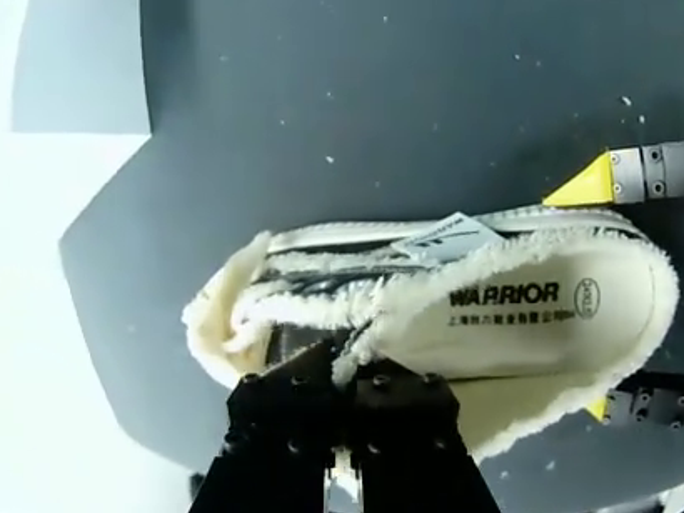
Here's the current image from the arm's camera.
Input: What's the depth to the point at (211, 159) (cm)?
Output: 23.0 cm
Input: Could you estimate how far the point at (241, 50) is from the camera (cm)?
Output: 20.3 cm
Input: Between the point at (361, 17) and the point at (384, 224), what's the distance (cm)?
Output: 11.9 cm
Input: Give me the range from the camera to the point at (55, 129). Give it in cm.
Output: 19.6 cm
Input: In three-dimensional space, how far apart are the point at (211, 159) and the point at (55, 129) (cm)?
Output: 14.0 cm
